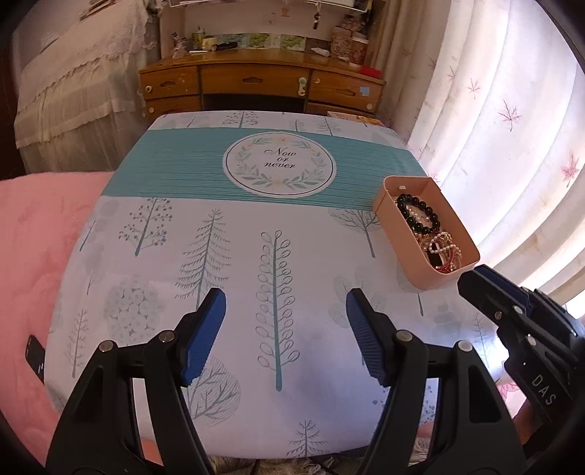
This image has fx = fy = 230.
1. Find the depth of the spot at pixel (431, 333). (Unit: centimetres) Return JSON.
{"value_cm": 21.9}
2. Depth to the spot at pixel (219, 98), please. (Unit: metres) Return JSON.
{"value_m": 0.914}
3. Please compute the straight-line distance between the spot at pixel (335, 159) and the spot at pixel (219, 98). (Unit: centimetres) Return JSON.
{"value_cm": 81.8}
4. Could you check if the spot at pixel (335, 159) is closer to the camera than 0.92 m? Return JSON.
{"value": true}
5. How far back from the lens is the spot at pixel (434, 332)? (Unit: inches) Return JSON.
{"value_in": 8.7}
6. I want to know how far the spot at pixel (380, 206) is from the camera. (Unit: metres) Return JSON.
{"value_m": 0.319}
